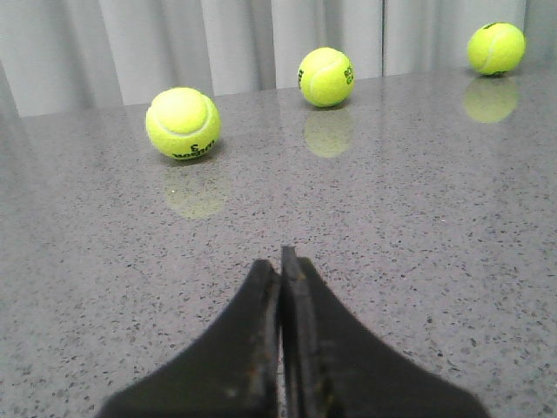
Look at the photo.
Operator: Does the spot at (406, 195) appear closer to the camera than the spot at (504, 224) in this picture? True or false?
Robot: False.
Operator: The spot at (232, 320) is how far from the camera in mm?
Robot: 83
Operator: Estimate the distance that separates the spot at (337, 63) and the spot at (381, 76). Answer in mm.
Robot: 174
